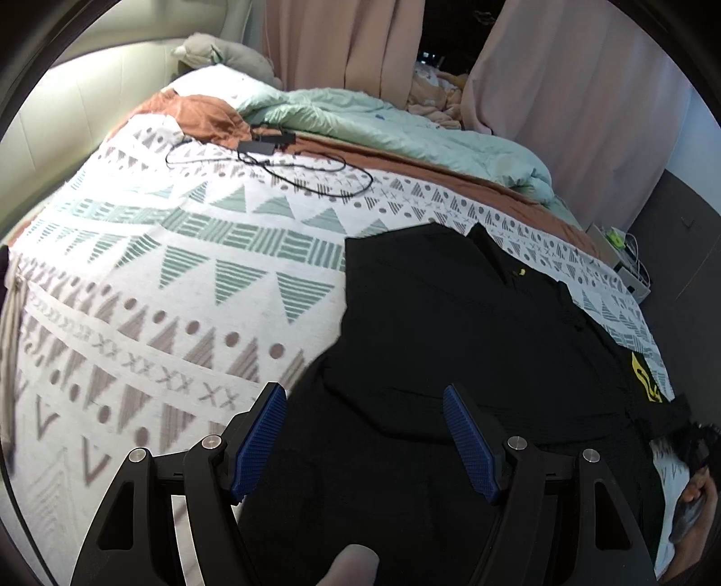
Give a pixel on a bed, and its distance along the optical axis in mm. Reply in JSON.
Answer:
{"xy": [157, 270], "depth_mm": 266}

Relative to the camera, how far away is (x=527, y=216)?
2.150 ft

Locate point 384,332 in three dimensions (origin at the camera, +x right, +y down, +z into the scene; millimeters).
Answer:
(20, 17, 253)

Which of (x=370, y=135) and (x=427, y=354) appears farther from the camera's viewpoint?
(x=370, y=135)

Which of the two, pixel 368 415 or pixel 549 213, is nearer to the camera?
pixel 368 415

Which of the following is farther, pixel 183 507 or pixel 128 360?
pixel 128 360

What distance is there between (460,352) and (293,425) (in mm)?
169

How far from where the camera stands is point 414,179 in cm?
54.7

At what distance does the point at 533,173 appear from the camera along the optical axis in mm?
762

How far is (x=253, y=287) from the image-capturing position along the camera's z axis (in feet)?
0.948

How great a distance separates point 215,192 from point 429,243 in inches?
14.12

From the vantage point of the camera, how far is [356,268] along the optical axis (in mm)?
319

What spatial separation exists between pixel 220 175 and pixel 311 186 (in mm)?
181

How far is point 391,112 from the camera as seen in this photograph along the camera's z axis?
0.962 m

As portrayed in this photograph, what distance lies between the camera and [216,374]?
21.3cm

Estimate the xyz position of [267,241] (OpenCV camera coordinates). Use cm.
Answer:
(-12.5, -9.6, 34.5)

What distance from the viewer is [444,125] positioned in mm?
981

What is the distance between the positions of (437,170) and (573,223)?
2.315 ft
